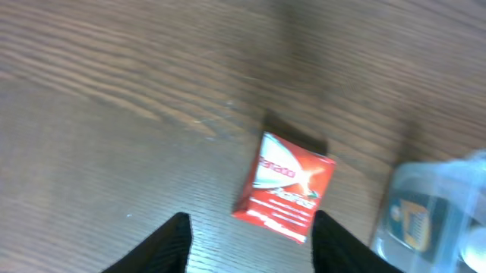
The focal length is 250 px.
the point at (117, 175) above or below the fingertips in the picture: above
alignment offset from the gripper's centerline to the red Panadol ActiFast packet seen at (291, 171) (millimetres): 42 to the right, 53 down
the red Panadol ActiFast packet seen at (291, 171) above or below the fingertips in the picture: above
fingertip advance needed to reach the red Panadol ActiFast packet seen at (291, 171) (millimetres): 114
